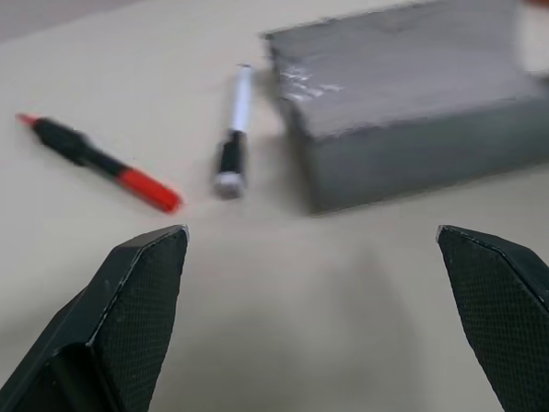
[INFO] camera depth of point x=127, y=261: 7 cm
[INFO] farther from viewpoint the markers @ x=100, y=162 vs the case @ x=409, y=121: The markers
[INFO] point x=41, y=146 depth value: 23 cm
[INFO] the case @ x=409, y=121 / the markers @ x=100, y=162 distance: 15 cm
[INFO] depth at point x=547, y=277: 7 cm
